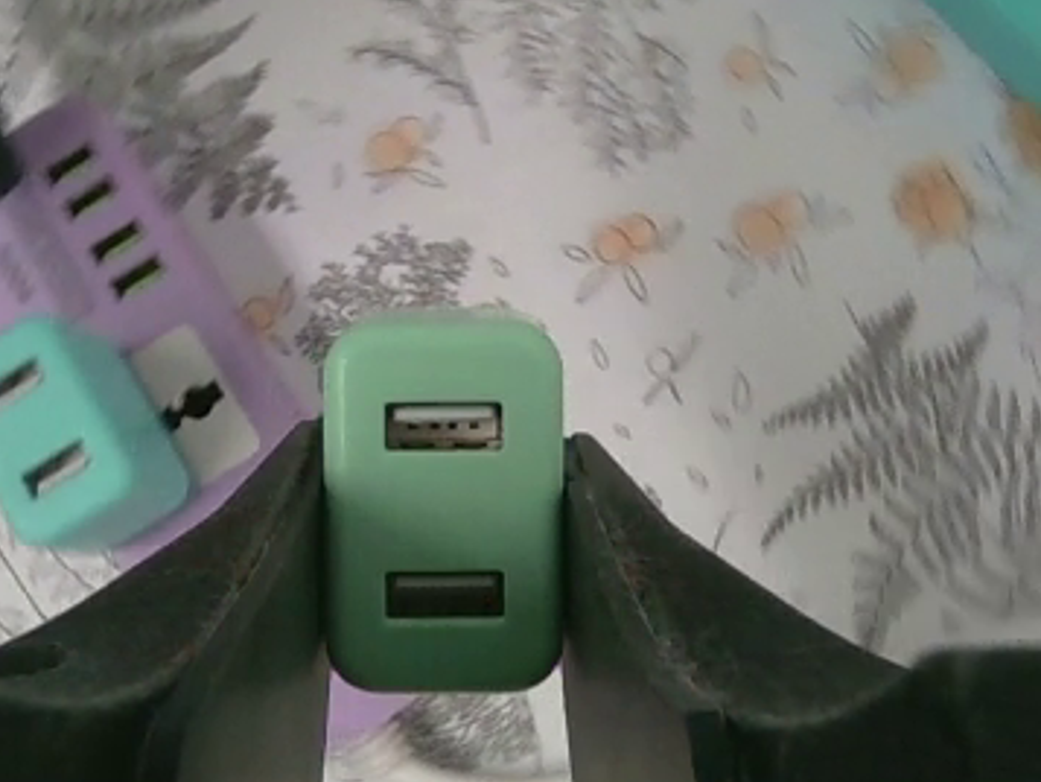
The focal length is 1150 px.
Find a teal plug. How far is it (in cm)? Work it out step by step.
Pixel: (441, 401)
Endpoints: (443, 313), (443, 690)
Size in the image = 690 - 313 = 377 px
True size ≈ 4.0 cm
Depth = focal length × true size / size in the image = 1150 × 4.0 / 377 = 12.2 cm
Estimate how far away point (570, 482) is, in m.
0.122
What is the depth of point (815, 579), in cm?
27.6
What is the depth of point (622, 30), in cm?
29.7
